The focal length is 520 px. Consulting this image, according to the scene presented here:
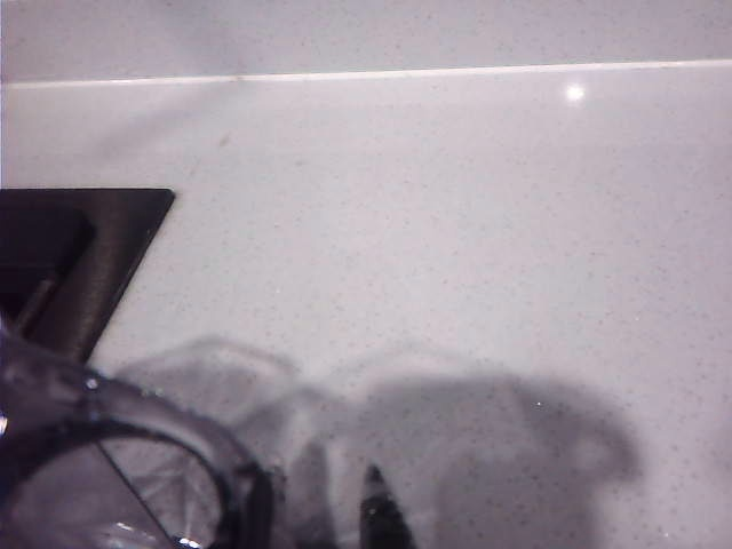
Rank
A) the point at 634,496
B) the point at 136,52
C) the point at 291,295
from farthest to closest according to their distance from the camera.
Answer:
the point at 136,52, the point at 291,295, the point at 634,496

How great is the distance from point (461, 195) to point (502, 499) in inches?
5.07

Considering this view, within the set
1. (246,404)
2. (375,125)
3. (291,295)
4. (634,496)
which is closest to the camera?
(634,496)

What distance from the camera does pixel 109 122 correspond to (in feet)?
0.957

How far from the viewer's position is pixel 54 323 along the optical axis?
0.618ft

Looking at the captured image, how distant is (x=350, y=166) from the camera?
0.814 feet

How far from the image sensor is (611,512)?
13.5 cm

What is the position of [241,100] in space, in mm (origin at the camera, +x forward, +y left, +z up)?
(299, 75, 99)

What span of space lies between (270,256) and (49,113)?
194 mm

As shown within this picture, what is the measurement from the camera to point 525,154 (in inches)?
9.55

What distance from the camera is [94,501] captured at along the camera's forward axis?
137 millimetres

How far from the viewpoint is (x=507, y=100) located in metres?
0.277

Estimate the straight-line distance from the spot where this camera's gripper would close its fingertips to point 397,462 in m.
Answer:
0.058

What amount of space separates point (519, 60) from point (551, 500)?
236 millimetres

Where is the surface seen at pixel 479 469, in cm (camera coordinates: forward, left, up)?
(14.5, -3.0, -5.5)

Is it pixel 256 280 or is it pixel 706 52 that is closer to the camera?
pixel 256 280

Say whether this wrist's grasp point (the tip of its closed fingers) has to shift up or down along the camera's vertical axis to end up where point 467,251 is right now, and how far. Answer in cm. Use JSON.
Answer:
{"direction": "up", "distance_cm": 4.6}

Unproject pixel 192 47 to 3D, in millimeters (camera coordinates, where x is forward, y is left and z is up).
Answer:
(301, 104, 130)

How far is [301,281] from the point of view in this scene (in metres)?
0.200

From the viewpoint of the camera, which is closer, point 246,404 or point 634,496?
point 634,496

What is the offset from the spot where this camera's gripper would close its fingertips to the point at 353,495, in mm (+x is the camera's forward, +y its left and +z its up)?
(47, -4, -24)

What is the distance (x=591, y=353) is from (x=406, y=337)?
0.196ft

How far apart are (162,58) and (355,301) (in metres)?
0.215

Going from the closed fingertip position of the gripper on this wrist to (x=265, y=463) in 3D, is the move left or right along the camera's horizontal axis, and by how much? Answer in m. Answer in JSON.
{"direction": "left", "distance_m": 0.022}

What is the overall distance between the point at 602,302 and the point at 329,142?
151mm

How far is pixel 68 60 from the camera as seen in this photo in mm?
314

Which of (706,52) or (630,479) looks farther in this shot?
(706,52)
